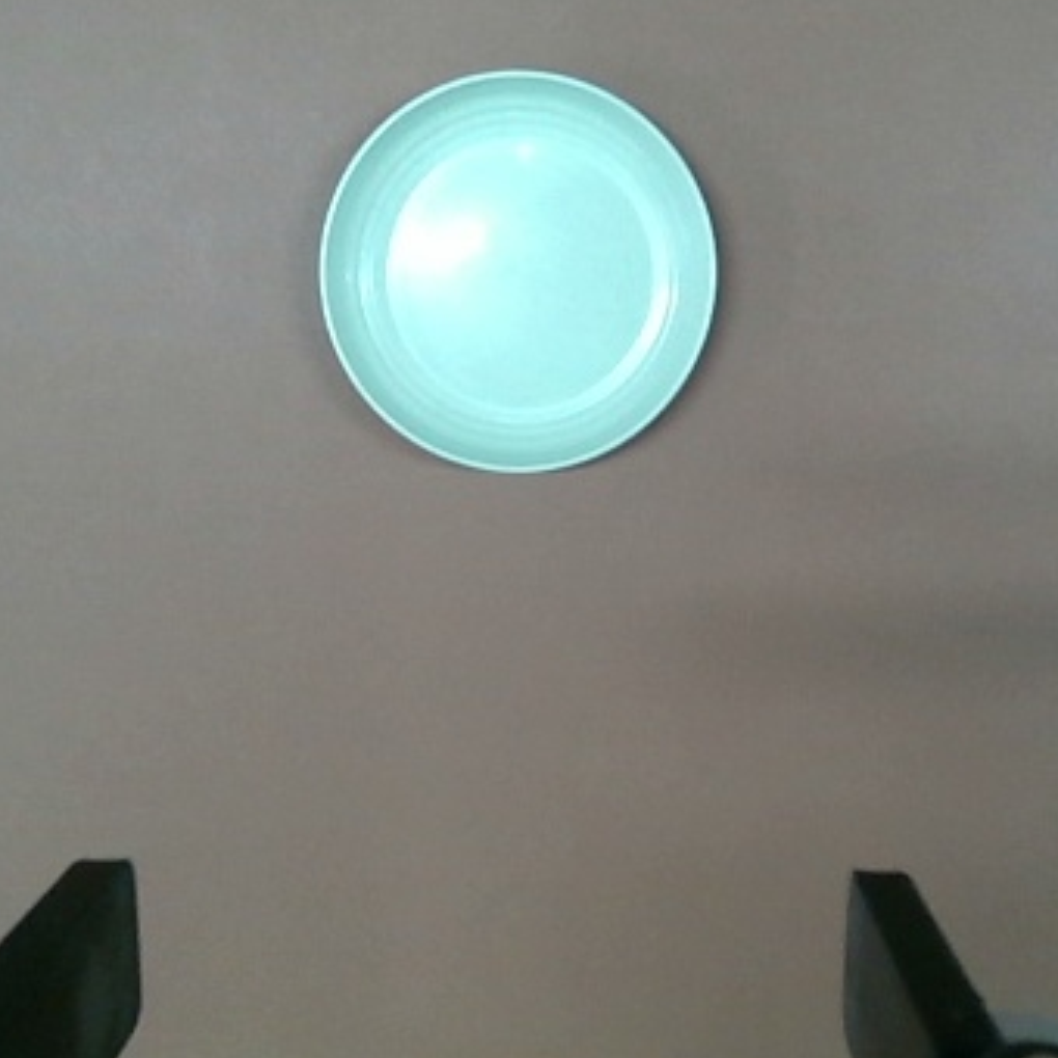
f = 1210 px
Question: For my lab report, what is the width of the green plate at <521, 272>? Give it in centimetres.
Answer: 20.1

Question: depth from camera for the green plate at <521, 272>
Give it in centimetres.
Answer: 62.4

